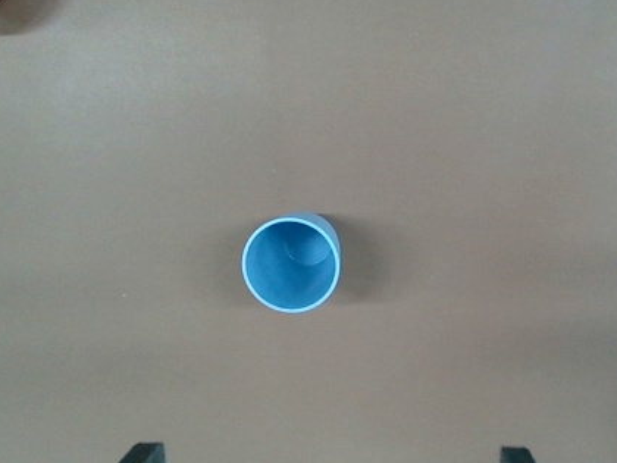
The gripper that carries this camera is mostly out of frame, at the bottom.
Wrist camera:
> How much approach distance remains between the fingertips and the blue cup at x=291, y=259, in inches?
15.2 in.
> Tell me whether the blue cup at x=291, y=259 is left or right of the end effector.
Left for the blue cup at x=291, y=259.
